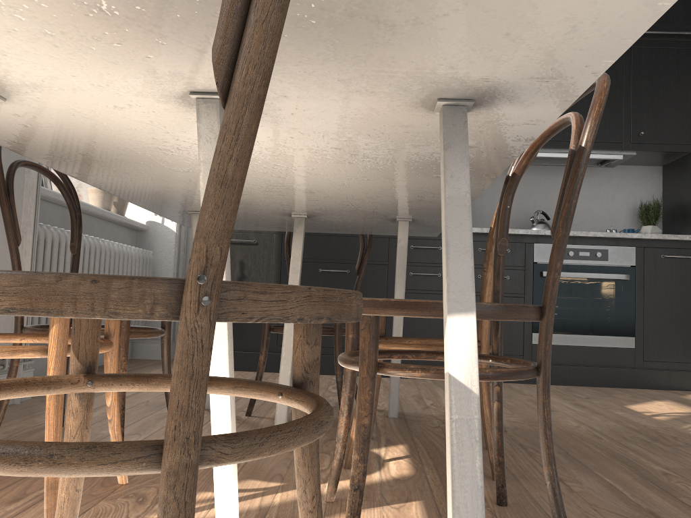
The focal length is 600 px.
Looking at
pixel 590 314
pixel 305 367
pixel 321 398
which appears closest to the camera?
pixel 321 398

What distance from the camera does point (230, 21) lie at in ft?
1.25

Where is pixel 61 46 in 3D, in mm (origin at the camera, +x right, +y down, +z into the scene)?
(-361, -276, 761)

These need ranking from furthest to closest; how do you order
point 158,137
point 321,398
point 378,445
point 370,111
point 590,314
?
1. point 590,314
2. point 378,445
3. point 158,137
4. point 370,111
5. point 321,398

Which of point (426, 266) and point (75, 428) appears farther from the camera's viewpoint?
point (426, 266)

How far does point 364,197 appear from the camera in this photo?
1.73 metres

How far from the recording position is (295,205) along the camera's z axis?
1.92 metres

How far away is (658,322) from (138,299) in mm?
3874

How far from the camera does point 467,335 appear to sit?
0.75m

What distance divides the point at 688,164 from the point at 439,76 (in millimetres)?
3846

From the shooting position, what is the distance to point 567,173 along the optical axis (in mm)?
1062

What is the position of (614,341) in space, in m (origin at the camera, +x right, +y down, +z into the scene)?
(1.65, 0.47, 3.67)

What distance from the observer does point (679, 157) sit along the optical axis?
4.07 meters

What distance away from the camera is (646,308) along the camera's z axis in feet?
12.0

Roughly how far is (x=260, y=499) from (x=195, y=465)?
3.34 feet

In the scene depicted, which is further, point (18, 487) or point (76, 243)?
point (76, 243)

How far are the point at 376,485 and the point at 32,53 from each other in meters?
1.17

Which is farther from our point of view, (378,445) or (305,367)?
(378,445)

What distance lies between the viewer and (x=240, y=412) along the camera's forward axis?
7.70 feet

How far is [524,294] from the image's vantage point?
3.71m

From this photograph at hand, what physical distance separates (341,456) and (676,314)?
312 centimetres

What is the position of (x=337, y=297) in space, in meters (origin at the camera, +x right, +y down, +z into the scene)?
(-0.01, 0.03, 0.50)

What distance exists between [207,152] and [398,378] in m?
1.56
